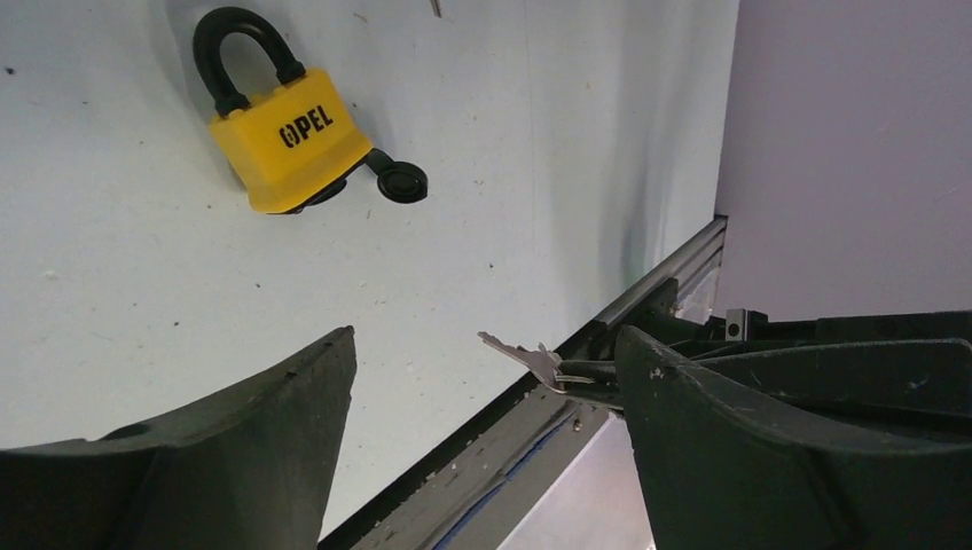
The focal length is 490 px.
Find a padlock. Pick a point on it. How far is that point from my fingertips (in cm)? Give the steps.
Where the fingertips would meet: at (484, 338), depth ≈ 14.9 cm
Padlock: at (291, 142), depth ≈ 16.7 cm
Ahead = object depth - fingertip depth = 16.7 - 14.9 = 1.8 cm
Right of the fingertips ≈ -6.6 cm
Down from the fingertips ≈ -6.4 cm
Total distance = √(ahead² + right² + down²) = √(1.8² + (-6.6)² + (-6.4)²) = 9.4 cm
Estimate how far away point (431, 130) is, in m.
0.25
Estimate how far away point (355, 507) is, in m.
0.27
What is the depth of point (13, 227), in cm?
13.8
